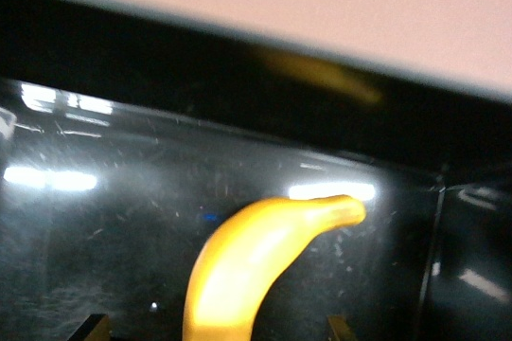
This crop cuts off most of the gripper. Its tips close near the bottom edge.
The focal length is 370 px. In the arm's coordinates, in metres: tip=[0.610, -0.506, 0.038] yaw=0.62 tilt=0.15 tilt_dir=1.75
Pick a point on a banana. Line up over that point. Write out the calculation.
Banana: pixel (238, 279)
Spot straight below the gripper: (217, 337)
Error right in the image ≈ 0.010 m
Error up in the image ≈ 0.025 m
Image right, in the arm's axes = (cos(yaw), sin(yaw)) = (cos(0.62), sin(0.62)) = (0.814, 0.581)
Image up, in the arm's axes = (-sin(yaw), cos(yaw)) = (-0.581, 0.814)
Move = error right * image right + error up * image up = 0.010 * (0.814, 0.581) + 0.025 * (-0.581, 0.814) = (-0.006, 0.026) m
New position = tip + move = (0.610, -0.506) + (-0.006, 0.026) = (0.604, -0.480) m
Distance to move = sqrt((-0.006)^2 + 0.026^2) = 0.027 m
Lined up before the move (within 0.02 m)? 0.027 >= 0.02, so no
